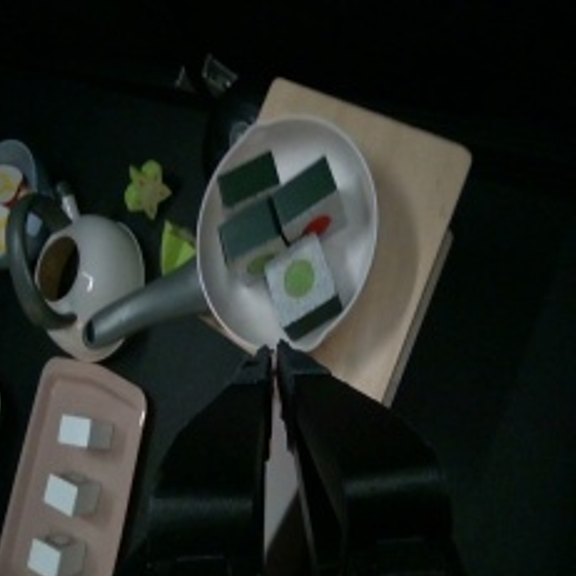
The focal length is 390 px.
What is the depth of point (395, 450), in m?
0.078
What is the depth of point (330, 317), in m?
0.246
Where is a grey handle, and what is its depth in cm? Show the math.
Pixel: (150, 300)
Endpoints: (89, 323), (197, 286)
Apparent size = sqrt((197 - 89)^2 + (323 - 286)^2) = 114 px
Actual size: about 8.0 cm
Distance from the camera = focal length * actual size / apparent size = 390 * 8.0 / 114 = 27.4 cm
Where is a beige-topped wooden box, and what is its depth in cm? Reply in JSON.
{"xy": [425, 188], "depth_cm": 25.2}
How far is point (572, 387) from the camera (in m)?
0.297
